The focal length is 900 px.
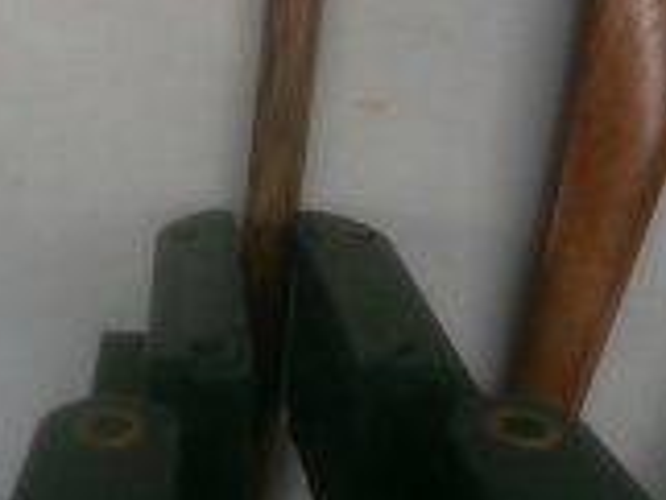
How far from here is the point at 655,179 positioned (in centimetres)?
10.5

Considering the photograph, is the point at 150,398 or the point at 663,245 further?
the point at 663,245

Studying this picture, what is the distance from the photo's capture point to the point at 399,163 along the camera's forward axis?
0.361ft

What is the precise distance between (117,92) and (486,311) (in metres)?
0.052

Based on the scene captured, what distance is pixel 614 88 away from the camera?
10.3 cm

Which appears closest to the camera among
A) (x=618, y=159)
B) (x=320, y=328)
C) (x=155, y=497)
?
(x=155, y=497)

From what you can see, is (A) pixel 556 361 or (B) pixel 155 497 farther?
(A) pixel 556 361

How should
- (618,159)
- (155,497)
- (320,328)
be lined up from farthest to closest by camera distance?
(618,159), (320,328), (155,497)

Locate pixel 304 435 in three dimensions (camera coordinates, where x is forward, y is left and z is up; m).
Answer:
(0.086, 0.003, -0.018)

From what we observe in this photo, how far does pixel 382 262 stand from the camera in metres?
0.086

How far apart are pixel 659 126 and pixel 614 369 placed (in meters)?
0.030

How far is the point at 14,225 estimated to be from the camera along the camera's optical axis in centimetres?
10.6

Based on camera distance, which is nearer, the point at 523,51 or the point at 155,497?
the point at 155,497

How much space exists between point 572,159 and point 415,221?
0.019 m

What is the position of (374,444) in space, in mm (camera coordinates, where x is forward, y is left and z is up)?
(72, -3, -15)

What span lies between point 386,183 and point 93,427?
5.4 centimetres

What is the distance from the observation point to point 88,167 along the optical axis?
0.106m

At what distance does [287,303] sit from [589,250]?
0.117ft

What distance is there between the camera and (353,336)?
0.245 ft

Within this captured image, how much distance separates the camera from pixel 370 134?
0.109m

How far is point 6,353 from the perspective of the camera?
0.108 meters

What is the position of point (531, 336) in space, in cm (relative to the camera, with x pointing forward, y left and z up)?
(10.9, -2.2, -1.0)
